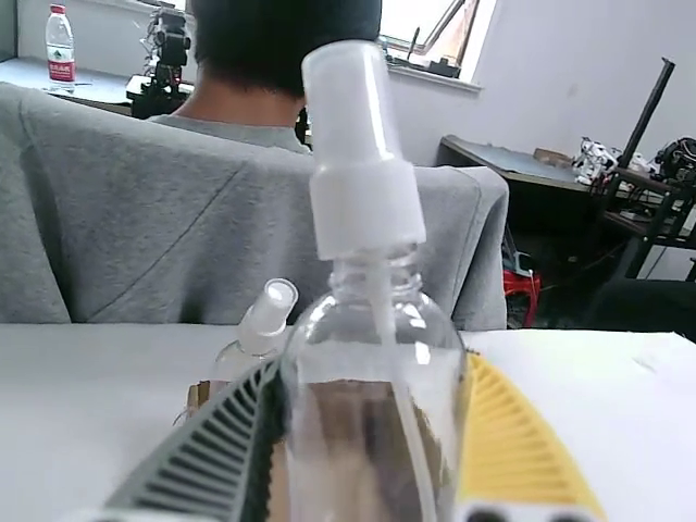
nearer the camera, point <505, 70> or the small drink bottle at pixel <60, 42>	the small drink bottle at pixel <60, 42>
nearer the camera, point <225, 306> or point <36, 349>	point <36, 349>
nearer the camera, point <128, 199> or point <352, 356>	point <352, 356>
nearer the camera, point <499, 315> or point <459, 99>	point <499, 315>
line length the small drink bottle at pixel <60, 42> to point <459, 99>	180.6 cm
